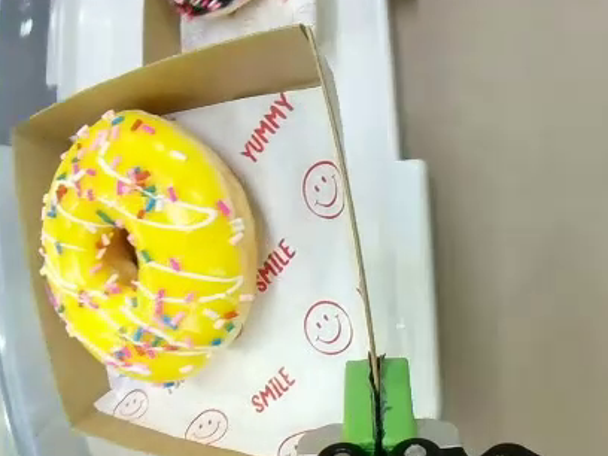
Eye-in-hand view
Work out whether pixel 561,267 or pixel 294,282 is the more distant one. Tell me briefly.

That would be pixel 561,267.

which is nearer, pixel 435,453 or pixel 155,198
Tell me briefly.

Pixel 435,453 is closer to the camera.

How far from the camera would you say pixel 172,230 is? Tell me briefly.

Roughly 6.2 inches.

